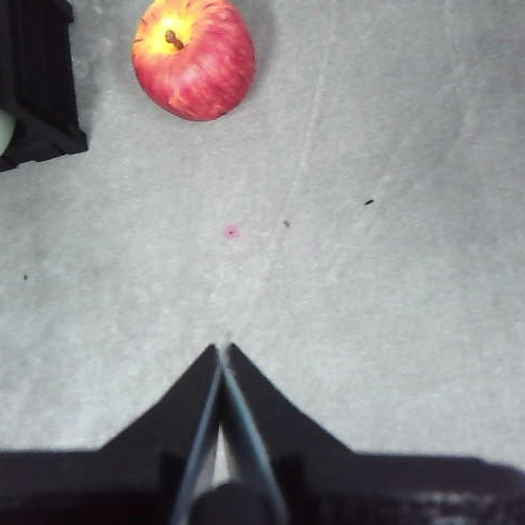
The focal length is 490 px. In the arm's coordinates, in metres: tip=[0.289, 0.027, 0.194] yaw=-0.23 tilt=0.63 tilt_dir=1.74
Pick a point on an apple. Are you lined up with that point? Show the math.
Apple: at (191, 44)
Where the gripper would land if lowered straight down: (301, 360)
Gap right in the image ≈ -0.049 m
Gap up in the image ≈ 0.174 m
Image right, in the arm's axes = (cos(yaw), sin(yaw)) = (cos(-0.23), sin(-0.23)) = (0.974, -0.228)
Image up, in the arm's axes = (-sin(yaw), cos(yaw)) = (0.228, 0.974)
Move = gap right * image right + gap up * image up = -0.049 * (0.974, -0.228) + 0.174 * (0.228, 0.974) = (-0.008, 0.181) m
New position = tip + move = (0.289, 0.027) + (-0.008, 0.181) = (0.281, 0.208) m
Length of the move = sqrt((-0.008)^2 + 0.181^2) = 0.181 m
Lined up (within 0.02 m)? 0.181 >= 0.02, so no
